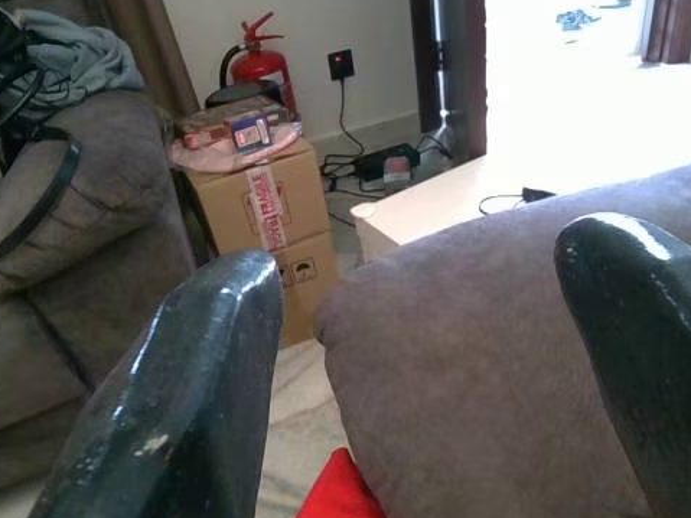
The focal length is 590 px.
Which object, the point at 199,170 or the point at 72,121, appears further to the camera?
the point at 199,170

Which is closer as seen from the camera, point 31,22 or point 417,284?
point 417,284

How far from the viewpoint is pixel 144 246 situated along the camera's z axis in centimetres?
87.4

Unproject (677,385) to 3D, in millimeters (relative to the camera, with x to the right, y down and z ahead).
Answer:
(39, 15, 67)

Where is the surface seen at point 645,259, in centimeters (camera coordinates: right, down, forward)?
(4.0, 0.0, 7.6)

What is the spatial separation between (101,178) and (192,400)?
821 millimetres

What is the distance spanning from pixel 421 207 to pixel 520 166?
21.4cm

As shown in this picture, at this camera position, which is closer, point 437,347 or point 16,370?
point 437,347

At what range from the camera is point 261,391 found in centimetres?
8.3

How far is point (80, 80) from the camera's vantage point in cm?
108.2

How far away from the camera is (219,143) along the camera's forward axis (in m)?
1.158

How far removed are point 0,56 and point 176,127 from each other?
323mm

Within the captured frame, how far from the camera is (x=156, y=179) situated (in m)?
0.847

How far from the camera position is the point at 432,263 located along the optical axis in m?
0.480

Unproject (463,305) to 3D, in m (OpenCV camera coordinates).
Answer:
(0.089, 0.035, 0.438)

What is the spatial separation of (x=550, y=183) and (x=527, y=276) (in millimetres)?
601

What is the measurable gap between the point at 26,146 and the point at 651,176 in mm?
893

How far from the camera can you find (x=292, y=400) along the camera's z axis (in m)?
1.169

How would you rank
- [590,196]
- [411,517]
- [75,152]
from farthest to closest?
[75,152]
[590,196]
[411,517]

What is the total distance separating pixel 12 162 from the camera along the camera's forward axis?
0.981 m

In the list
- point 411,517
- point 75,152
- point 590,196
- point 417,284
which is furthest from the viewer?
point 75,152

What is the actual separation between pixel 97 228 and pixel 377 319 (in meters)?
0.516

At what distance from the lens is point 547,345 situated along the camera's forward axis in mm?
413
